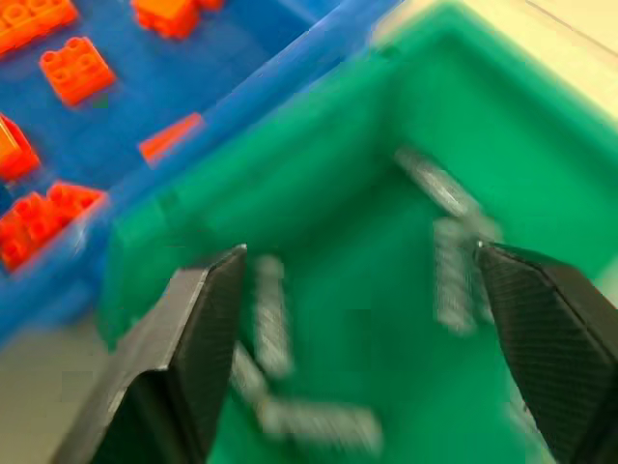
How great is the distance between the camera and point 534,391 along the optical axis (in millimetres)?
73

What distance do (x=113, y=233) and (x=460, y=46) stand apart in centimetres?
13.6

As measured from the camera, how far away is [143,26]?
24.1cm

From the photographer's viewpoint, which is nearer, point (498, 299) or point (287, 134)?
point (498, 299)

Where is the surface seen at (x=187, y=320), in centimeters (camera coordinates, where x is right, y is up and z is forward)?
(-1.9, -1.5, 6.3)

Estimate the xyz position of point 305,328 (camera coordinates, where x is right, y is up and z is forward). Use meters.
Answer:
(0.001, -0.042, 0.167)

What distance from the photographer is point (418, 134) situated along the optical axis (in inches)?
7.13

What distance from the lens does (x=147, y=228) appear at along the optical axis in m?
0.115

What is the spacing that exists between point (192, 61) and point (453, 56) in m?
0.158

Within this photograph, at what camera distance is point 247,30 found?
23.7cm

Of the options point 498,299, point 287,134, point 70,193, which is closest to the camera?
point 498,299

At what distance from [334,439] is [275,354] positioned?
4.0cm

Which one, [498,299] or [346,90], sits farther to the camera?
[346,90]

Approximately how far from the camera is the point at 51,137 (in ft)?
0.698

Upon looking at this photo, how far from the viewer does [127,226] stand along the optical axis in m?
0.115

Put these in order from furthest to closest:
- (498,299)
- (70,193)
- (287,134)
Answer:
(70,193), (287,134), (498,299)

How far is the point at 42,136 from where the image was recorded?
213mm

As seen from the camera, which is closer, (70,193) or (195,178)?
(195,178)

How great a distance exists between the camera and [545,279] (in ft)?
0.232

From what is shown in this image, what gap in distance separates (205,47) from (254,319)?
0.172m

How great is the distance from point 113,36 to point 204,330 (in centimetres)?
24.5

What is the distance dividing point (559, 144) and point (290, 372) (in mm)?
134

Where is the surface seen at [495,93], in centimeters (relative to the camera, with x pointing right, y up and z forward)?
(7.1, 5.1, 14.0)
